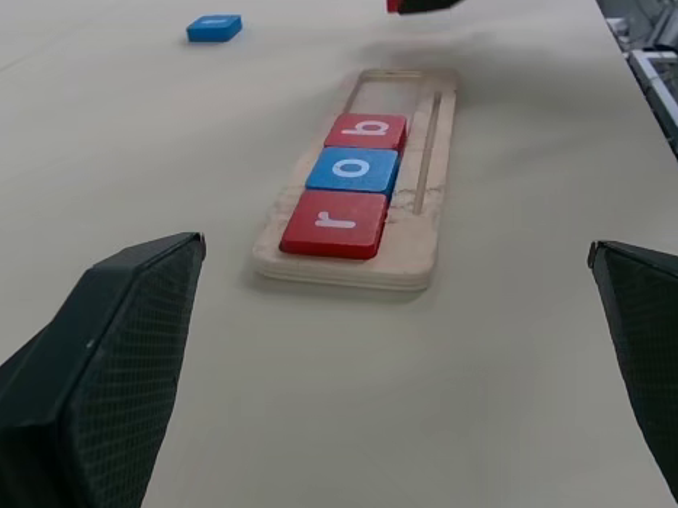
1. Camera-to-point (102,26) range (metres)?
0.455 meters
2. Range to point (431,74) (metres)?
0.311 meters
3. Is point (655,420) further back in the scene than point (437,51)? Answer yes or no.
no
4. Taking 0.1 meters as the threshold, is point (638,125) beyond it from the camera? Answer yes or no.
yes
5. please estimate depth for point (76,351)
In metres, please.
0.065 meters
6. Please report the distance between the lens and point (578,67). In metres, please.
0.310 meters
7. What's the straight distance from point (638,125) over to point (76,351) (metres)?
0.268 meters
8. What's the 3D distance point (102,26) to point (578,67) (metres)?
0.366 meters
